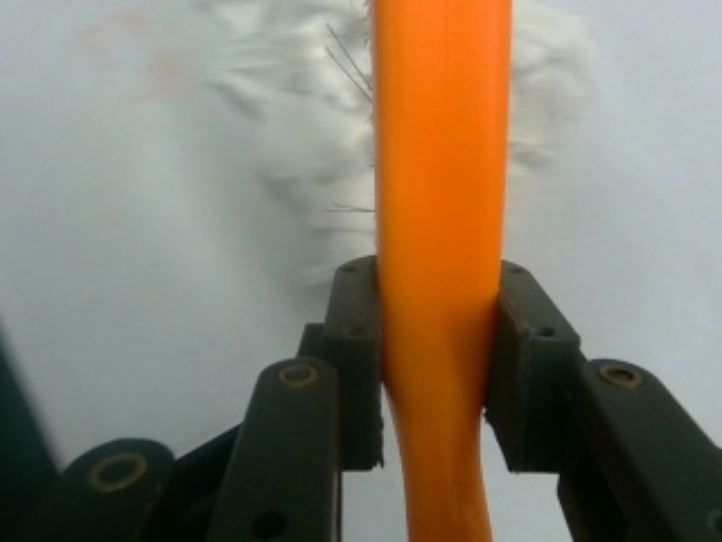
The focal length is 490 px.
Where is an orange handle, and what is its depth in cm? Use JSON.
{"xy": [441, 39], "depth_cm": 7.7}
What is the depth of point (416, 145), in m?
0.081
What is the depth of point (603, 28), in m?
0.250
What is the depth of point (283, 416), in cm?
6.3
